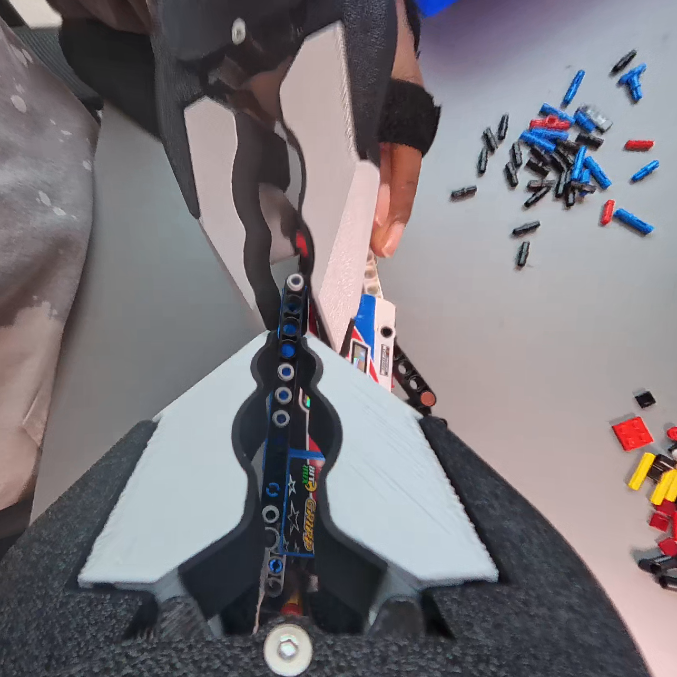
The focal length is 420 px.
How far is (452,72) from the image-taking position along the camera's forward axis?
1.096ft

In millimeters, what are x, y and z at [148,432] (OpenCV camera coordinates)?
(-41, 21, 86)

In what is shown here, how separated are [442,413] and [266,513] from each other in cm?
16.1

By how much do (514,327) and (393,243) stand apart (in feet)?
0.472

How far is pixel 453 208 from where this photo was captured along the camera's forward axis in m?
0.309

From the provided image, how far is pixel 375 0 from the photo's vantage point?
0.134 metres

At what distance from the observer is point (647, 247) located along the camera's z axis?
0.302 metres

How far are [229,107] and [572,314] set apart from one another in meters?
0.238

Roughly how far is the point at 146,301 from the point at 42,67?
0.204 meters

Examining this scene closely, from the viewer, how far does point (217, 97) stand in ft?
0.561

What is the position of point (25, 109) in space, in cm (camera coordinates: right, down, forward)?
(-21.4, -15.3, 28.0)

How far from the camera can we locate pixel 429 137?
0.571 feet

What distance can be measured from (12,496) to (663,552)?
416 millimetres

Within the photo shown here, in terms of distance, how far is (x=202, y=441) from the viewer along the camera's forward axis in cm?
8.4

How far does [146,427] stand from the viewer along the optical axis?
8.7 centimetres

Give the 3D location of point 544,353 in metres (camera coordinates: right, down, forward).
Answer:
(0.127, 0.012, 0.285)

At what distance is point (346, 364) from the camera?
0.380 feet
